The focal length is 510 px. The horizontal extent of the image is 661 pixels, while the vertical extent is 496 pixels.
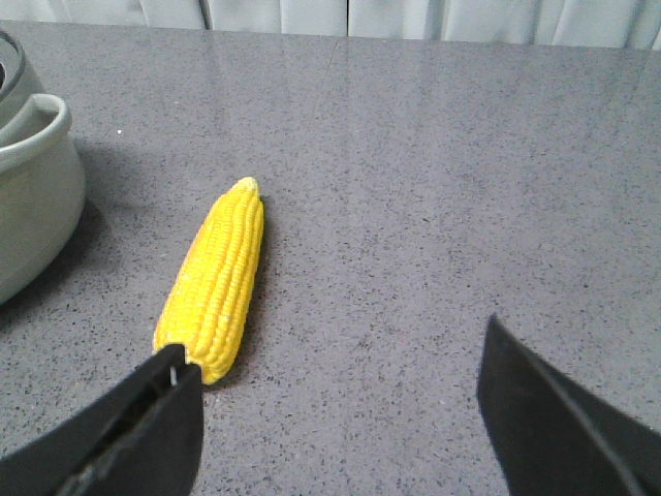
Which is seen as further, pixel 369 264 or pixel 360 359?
pixel 369 264

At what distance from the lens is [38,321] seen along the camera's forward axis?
355 mm

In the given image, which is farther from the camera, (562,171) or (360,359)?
(562,171)

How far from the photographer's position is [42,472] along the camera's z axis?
0.067m

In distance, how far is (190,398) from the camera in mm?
108

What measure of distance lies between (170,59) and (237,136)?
20.6cm

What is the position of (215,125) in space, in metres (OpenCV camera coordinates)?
(-0.117, -0.116, 0.534)

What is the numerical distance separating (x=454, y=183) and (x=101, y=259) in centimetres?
30.3

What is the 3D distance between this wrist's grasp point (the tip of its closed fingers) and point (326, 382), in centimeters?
20.9

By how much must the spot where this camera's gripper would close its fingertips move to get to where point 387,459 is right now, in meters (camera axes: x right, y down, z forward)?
(0.030, 0.091, 0.166)

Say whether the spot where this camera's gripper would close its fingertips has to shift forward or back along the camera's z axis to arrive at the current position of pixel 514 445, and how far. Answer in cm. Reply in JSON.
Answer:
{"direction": "back", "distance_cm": 2.0}

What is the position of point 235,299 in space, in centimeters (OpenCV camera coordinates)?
(-5.7, 3.9, 31.8)

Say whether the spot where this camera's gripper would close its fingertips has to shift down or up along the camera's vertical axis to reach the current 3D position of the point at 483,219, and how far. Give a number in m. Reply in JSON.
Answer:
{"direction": "up", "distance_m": 0.046}

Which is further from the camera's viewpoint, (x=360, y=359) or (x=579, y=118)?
(x=579, y=118)

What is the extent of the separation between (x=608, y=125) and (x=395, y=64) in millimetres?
249

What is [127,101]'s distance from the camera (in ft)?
1.871

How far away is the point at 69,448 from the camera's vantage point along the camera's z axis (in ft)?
0.241

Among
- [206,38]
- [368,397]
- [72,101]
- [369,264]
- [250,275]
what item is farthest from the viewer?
[206,38]

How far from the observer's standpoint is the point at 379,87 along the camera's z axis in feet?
1.924

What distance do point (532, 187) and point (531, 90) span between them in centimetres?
18.0

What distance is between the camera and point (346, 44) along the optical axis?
0.670 meters

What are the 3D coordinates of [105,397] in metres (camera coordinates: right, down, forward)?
(-0.038, 0.028, 0.089)

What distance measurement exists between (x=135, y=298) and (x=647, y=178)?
443 mm

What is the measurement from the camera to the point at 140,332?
0.347m

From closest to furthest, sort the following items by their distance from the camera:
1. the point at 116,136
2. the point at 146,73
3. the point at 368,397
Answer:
the point at 368,397
the point at 116,136
the point at 146,73

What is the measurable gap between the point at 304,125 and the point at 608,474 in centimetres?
49.2

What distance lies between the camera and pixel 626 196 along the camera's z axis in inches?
17.29
